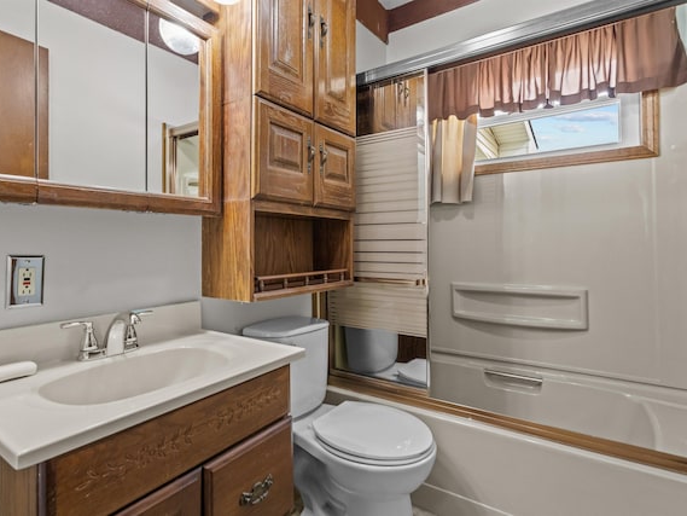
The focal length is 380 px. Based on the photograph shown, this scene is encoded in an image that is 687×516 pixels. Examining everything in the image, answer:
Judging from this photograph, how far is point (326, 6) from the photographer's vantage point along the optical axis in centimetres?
163

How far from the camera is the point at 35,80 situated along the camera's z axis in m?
0.97

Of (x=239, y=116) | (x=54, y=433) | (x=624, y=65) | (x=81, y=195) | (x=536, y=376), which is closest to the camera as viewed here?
(x=54, y=433)

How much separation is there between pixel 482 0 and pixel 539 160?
99 centimetres

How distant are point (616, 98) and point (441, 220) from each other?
1.06 metres

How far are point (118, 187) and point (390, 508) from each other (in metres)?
1.40

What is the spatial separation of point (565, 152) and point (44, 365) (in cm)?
244

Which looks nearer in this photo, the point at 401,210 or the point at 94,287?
the point at 94,287

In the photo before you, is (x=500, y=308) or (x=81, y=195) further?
(x=500, y=308)

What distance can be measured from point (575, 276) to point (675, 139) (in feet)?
2.50

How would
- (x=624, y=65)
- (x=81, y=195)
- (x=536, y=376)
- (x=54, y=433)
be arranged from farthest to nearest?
(x=536, y=376)
(x=624, y=65)
(x=81, y=195)
(x=54, y=433)

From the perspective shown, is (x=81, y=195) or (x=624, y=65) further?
(x=624, y=65)

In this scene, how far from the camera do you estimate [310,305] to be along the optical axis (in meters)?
1.99

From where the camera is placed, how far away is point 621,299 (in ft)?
6.37

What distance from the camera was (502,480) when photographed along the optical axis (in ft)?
5.14

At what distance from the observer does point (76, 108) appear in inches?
41.0

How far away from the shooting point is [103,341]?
45.4 inches

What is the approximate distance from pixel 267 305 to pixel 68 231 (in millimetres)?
836

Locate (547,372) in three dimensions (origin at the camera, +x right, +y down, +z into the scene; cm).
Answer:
(113, 63, 211)

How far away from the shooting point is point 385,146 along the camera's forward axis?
1.90 m

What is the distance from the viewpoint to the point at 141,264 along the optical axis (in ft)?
4.13

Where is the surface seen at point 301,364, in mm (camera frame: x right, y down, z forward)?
(-176, 441, 1577)

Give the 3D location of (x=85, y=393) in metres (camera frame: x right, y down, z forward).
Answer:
(-0.69, 0.36, 1.01)
